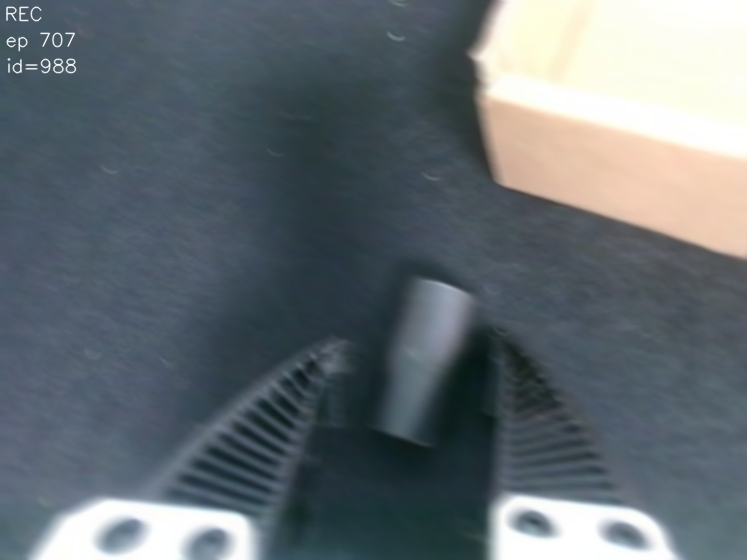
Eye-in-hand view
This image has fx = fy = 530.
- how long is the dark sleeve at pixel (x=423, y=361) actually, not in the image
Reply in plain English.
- In real life, the dark sleeve at pixel (x=423, y=361) is about 0.042 meters long.
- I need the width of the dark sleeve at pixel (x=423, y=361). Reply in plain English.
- The real width of the dark sleeve at pixel (x=423, y=361) is roughly 0.017 meters.
